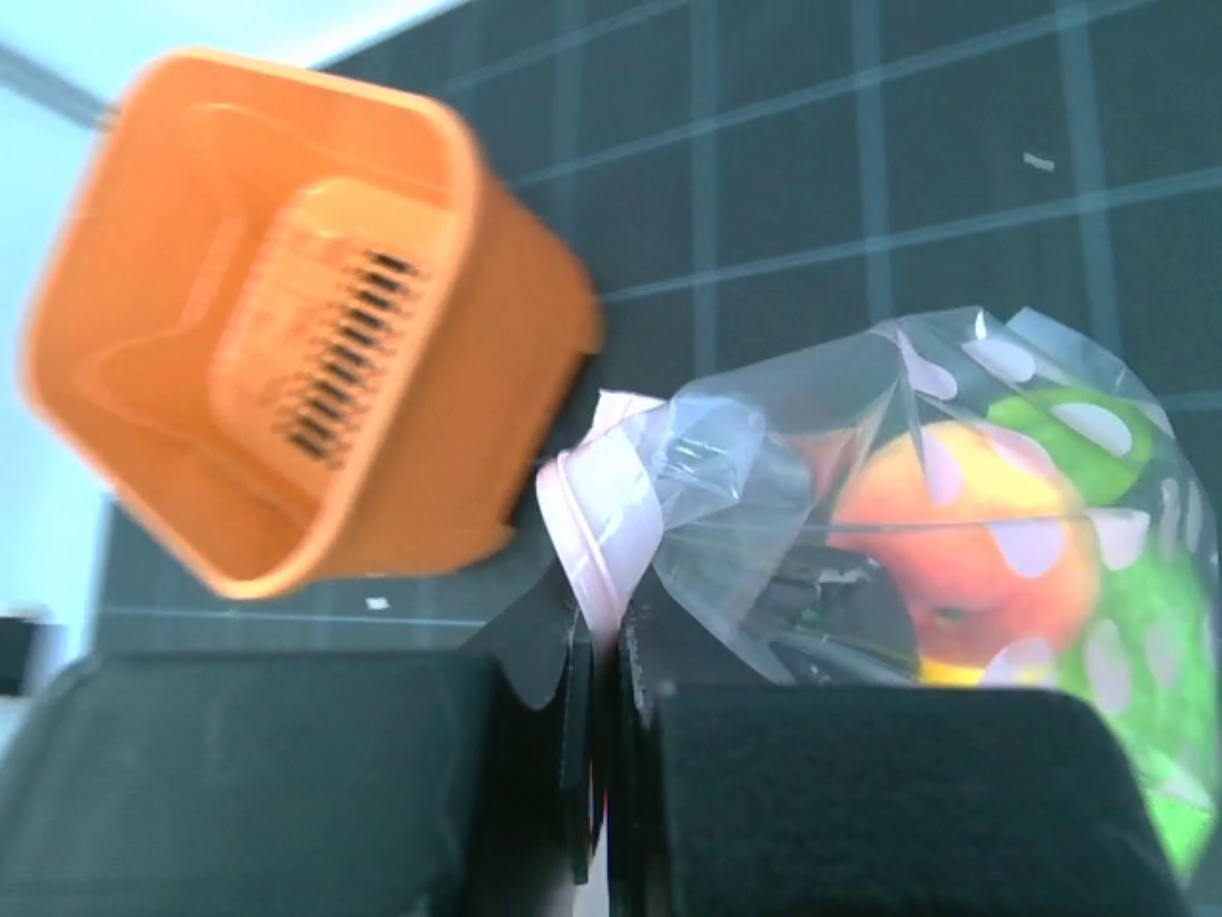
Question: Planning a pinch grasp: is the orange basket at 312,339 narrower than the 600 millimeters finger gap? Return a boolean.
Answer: true

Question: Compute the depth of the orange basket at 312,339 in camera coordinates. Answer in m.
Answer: Its depth is about 0.610 meters.

